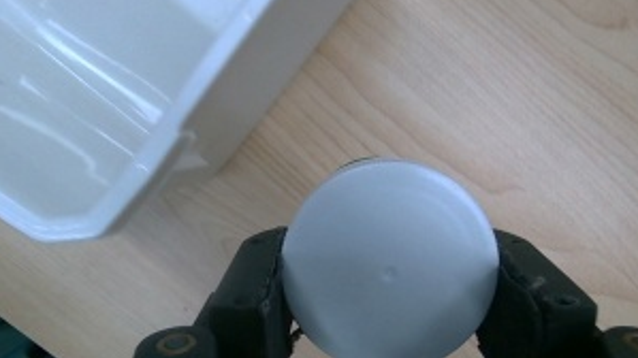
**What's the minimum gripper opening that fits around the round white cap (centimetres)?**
4.1

